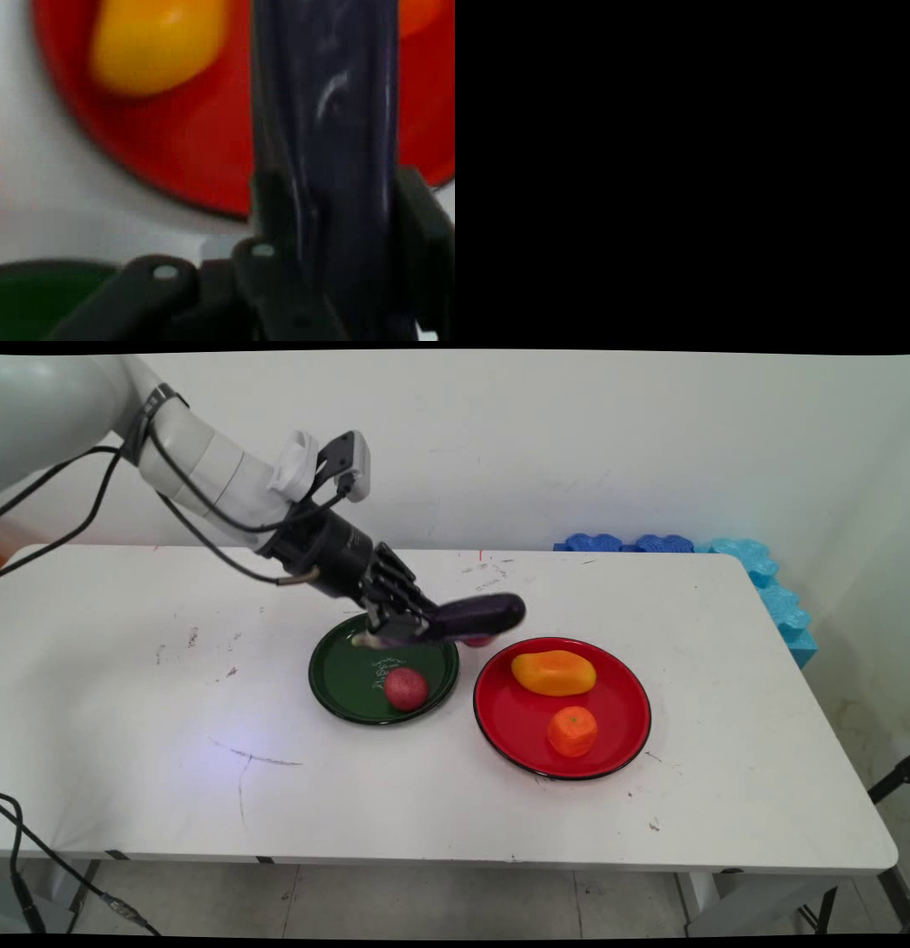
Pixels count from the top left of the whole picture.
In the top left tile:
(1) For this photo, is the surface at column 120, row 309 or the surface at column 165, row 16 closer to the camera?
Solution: The surface at column 120, row 309.
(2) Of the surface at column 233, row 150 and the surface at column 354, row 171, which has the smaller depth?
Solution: The surface at column 354, row 171.
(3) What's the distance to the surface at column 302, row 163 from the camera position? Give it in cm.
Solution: 18 cm.
